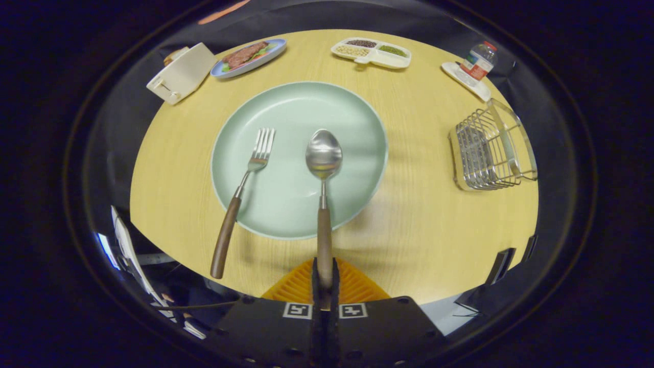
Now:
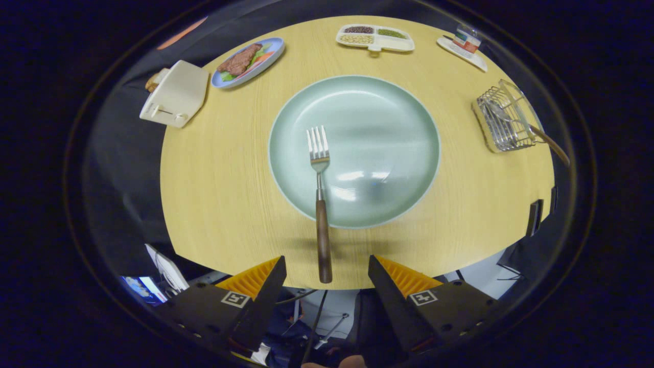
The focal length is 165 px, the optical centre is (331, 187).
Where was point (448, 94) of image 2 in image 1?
[426, 118]
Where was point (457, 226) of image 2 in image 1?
[393, 261]
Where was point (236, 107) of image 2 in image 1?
[218, 97]
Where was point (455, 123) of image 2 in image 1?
[422, 149]
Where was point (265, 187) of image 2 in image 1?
[208, 177]
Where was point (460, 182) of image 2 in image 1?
[407, 213]
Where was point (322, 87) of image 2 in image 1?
[289, 90]
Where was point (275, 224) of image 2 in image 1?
[206, 214]
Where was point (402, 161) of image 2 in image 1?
[340, 178]
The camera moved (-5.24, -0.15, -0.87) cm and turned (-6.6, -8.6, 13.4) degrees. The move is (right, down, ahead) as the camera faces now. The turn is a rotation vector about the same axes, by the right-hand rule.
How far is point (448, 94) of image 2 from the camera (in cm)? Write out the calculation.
Match in image 1: (426, 118)
Lens distortion: too large to triangulate
Estimated depth ≈ 16.8 cm
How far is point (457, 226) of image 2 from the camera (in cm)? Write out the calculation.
Match in image 1: (393, 261)
Lens distortion: too large to triangulate
Estimated depth ≈ 16.1 cm
